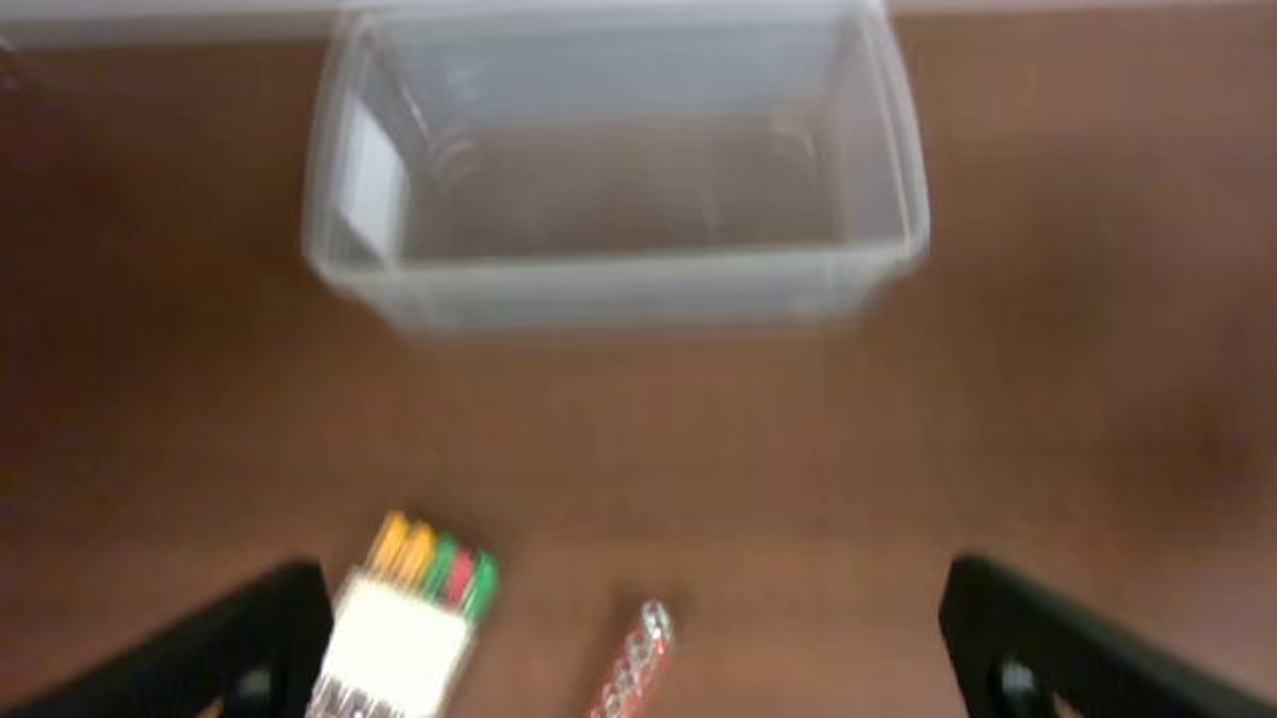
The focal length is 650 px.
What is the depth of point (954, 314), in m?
0.410
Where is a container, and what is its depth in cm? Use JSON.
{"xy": [609, 166], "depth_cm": 46.1}
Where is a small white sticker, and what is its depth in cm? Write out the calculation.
Location: (374, 178)
Edges: (373, 116), (373, 250)
Size in pixels = 250 - 116 = 134 px
Real size ~ 8.6 cm
Depth = focal length * real size / size in pixels = 650 * 8.6 / 134 = 41.7 cm
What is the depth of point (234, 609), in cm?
7.5
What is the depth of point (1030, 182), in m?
0.441
